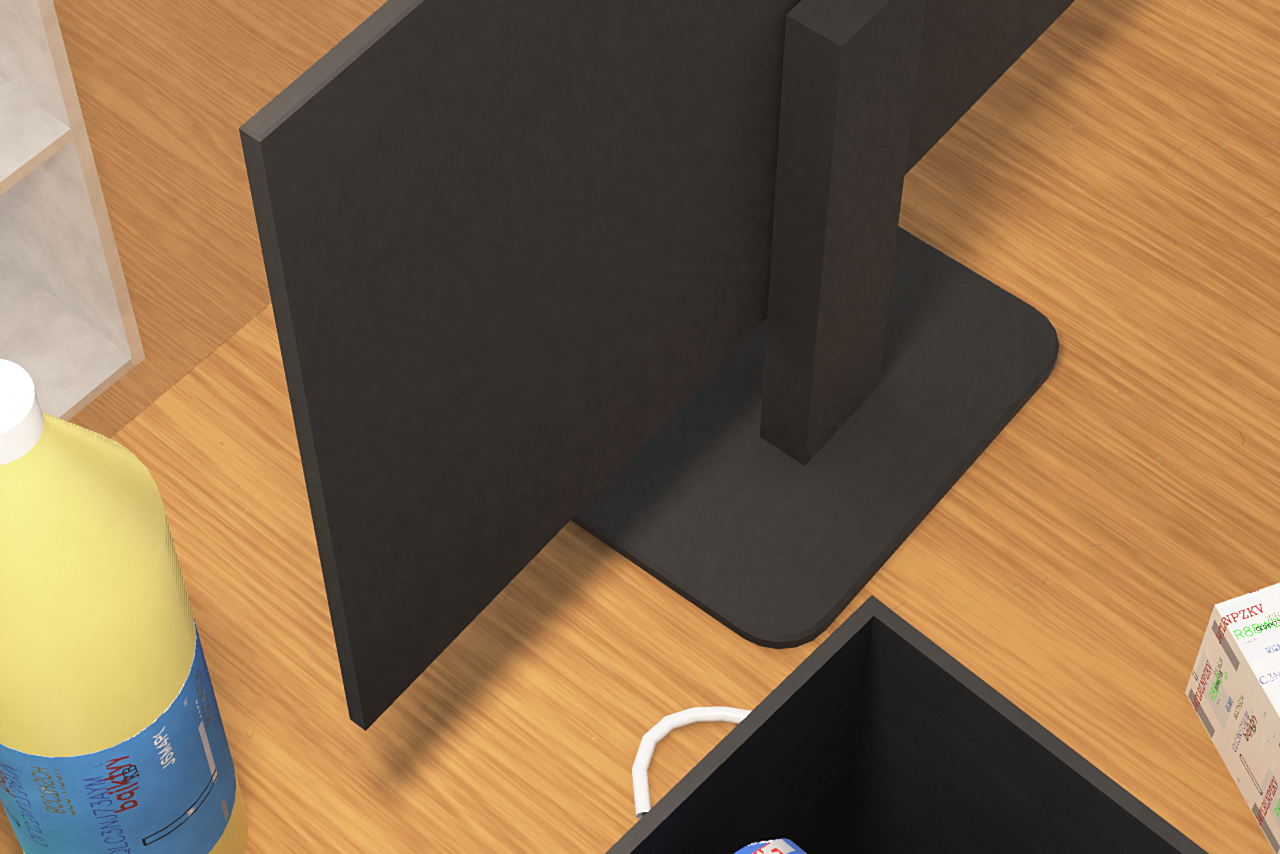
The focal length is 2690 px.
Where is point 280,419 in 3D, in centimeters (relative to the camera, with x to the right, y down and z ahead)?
(-16.2, -0.3, 121.3)

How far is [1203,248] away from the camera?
49.91 inches

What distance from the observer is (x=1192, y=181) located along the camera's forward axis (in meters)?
1.291

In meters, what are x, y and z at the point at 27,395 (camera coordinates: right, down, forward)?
(-0.191, -0.010, 0.839)

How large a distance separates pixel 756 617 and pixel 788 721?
24.7cm

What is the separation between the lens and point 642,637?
3.767 feet

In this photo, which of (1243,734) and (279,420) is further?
(279,420)

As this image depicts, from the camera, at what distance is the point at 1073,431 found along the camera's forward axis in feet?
3.965

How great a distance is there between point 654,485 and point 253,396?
19.0cm

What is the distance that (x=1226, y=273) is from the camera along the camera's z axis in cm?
125.9

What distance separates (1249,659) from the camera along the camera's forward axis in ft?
3.470

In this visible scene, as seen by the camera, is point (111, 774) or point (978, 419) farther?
point (978, 419)

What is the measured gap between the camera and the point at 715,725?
1.124m

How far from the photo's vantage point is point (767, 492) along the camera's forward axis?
1178mm

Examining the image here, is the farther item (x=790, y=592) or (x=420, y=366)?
(x=790, y=592)

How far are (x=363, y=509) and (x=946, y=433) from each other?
1.200 feet

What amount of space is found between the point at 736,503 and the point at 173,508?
248mm
